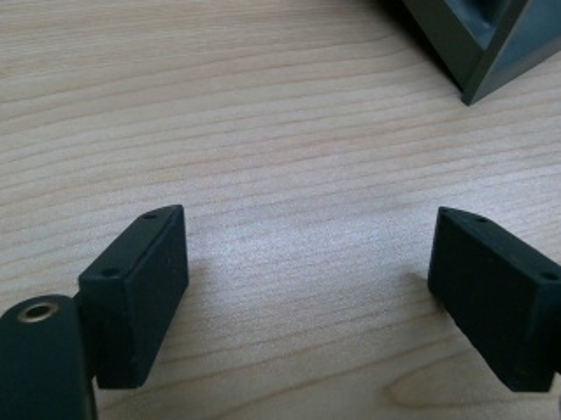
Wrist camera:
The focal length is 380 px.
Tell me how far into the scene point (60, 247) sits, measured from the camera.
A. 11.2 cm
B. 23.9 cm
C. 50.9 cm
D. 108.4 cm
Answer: A
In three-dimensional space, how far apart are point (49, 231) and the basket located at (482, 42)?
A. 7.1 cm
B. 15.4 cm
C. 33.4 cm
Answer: B
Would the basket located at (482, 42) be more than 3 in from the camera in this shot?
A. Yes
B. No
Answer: A
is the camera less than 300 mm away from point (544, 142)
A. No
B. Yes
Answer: B
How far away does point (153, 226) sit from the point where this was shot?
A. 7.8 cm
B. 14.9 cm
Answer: A
